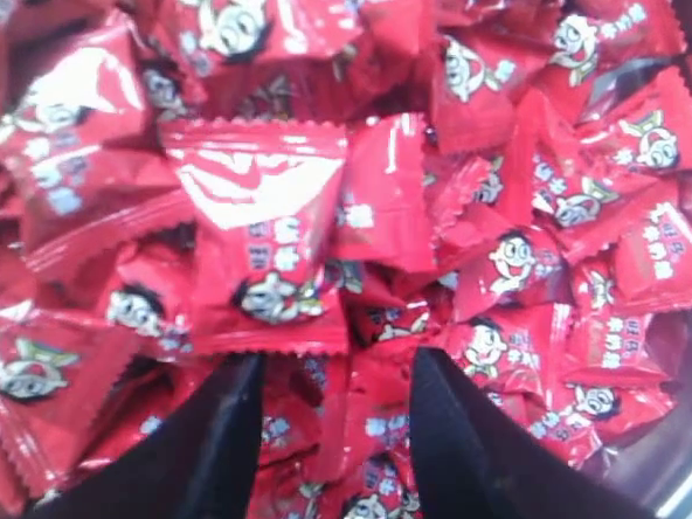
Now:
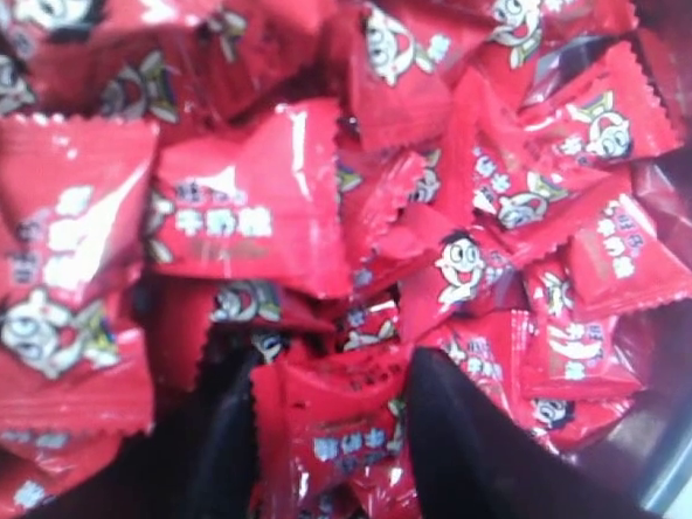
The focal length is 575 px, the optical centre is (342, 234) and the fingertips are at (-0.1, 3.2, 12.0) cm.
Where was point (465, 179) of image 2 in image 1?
[525, 183]
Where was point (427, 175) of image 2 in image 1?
[491, 178]
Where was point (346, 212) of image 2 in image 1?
[424, 206]
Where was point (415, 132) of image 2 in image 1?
[482, 141]
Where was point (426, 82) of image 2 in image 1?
[493, 99]
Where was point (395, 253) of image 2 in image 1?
[459, 242]
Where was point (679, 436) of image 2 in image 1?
out of view
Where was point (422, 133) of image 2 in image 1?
[488, 142]
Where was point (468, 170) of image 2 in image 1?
[528, 175]
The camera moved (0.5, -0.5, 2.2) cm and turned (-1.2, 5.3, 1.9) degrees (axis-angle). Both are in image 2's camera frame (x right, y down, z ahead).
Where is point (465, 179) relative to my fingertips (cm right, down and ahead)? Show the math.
Same point in image 1: (525, 183)
Lens distortion: small
Corrected for the turn = (525, 183) rotated by (1.2, -5.3, -1.9) degrees = (466, 167)
Parallax in y = 167 - 179 = -12 px
Pixels from centre = 167 - 234 = -67 px
Depth = (focal length · move down - pixels from centre · move ahead) / parallax = (575 · (-0.5) - (-67) · 2.2) / (-12) = (-287.5 - (-147.4)) / (-12) = -140.1 / (-12) = 11.7 cm
Right of the camera = (x - centre x) · depth / focal length = (465 - 342) · 11.7 / 575 = 2.5 cm
Down from the camera = (y - centre y) · depth / focal length = (179 - 234) · 11.7 / 575 = -1.1 cm
From the fingertips = (right, down, depth) - fingertips = (2.5, -1.1, 11.7) - (-0.1, 3.2, 12.0) = (2.6, -4.3, -0.3) cm
If I closed now, would that point be between the fingertips? no
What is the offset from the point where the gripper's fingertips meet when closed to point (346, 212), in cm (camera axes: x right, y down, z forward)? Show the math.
Same point in image 1: (424, 206)
Lens distortion: small
Corrected for the turn = (424, 206) rotated by (1.2, -5.3, -1.9) degrees = (369, 192)
Parallax in x = 369 - 346 = 23 px
Pixels from centre = 369 - 342 = 27 px
Depth = (focal length · move right - pixels from centre · move ahead) / parallax = (575 · 0.5 - 27 · 2.2) / 23 = (287.5 - 59.4) / 23 = 228.1 / 23 = 9.9 cm
Right of the camera = (x - centre x) · depth / focal length = (346 - 342) · 9.9 / 575 = 0.1 cm
Down from the camera = (y - centre y) · depth / focal length = (212 - 234) · 9.9 / 575 = -0.4 cm
From the fingertips = (right, down, depth) - fingertips = (0.1, -0.4, 9.9) - (-0.1, 3.2, 12.0) = (0.2, -3.6, -2.1) cm
If I closed now, would that point be between the fingertips? no
